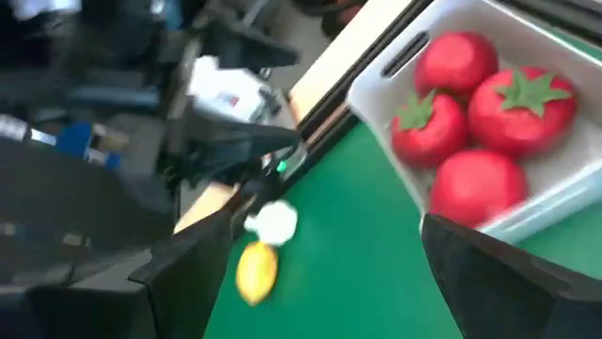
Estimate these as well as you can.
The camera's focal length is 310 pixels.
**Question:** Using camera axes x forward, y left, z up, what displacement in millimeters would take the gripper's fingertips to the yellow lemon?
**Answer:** (290, 69, -102)

